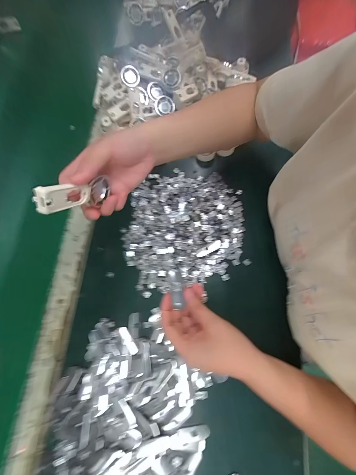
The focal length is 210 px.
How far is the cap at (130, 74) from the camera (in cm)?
49.0
